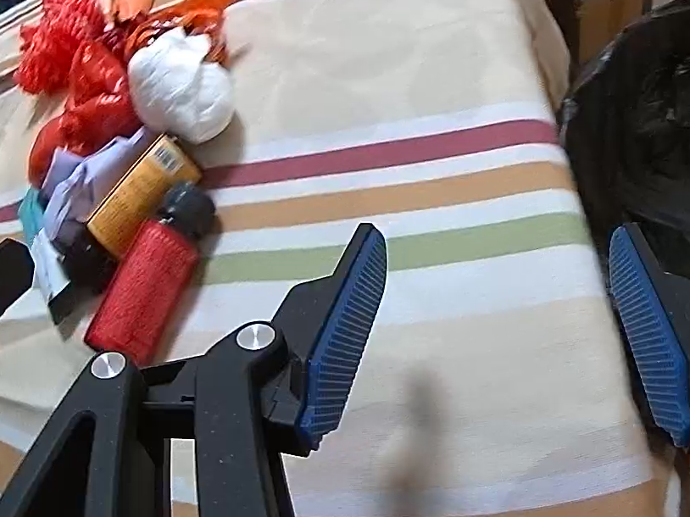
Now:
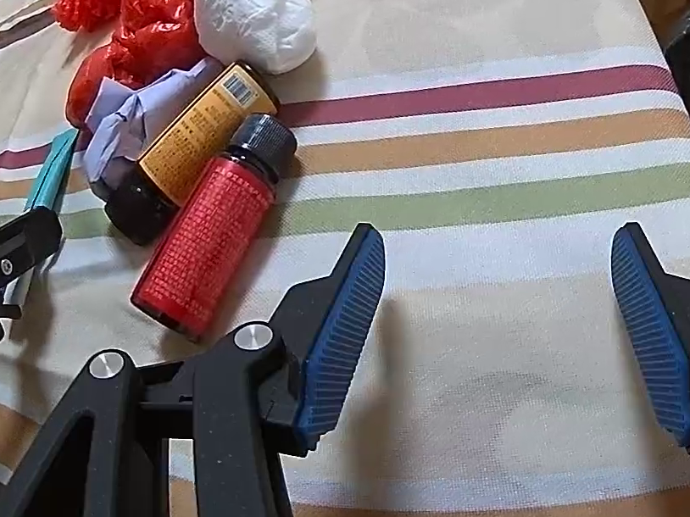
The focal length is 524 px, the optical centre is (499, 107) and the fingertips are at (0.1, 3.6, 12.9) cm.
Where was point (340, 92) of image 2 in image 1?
[255, 156]
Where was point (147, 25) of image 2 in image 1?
[92, 98]
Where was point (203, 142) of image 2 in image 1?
[138, 206]
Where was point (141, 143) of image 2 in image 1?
[90, 206]
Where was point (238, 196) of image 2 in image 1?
[165, 252]
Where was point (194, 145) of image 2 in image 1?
[131, 208]
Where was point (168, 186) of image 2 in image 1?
[112, 243]
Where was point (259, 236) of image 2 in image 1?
[187, 285]
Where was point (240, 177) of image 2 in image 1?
[167, 236]
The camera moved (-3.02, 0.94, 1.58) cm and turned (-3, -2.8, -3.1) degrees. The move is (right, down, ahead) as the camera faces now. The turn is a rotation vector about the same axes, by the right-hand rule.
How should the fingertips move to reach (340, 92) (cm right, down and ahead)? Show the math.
Same point in image 1: (255, 156)
Lens distortion: too large to triangulate
Depth by eye ≈ 17.6 cm
Right of the camera ≈ -5.5 cm
Down from the camera ≈ -0.5 cm
Offset = (right, down, depth) − fingertips = (-5.5, -0.5, 17.6) − (0.1, 3.6, 12.9) = (-5.6, -4.1, 4.7) cm
Between the fingers? no
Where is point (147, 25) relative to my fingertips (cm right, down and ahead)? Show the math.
Same point in image 1: (92, 98)
Lens distortion: too large to triangulate
Depth by eye ≈ 17.2 cm
Right of the camera ≈ -14.0 cm
Down from the camera ≈ -3.2 cm
Offset = (right, down, depth) − fingertips = (-14.0, -3.2, 17.2) − (0.1, 3.6, 12.9) = (-14.1, -6.8, 4.3) cm
Between the fingers? no
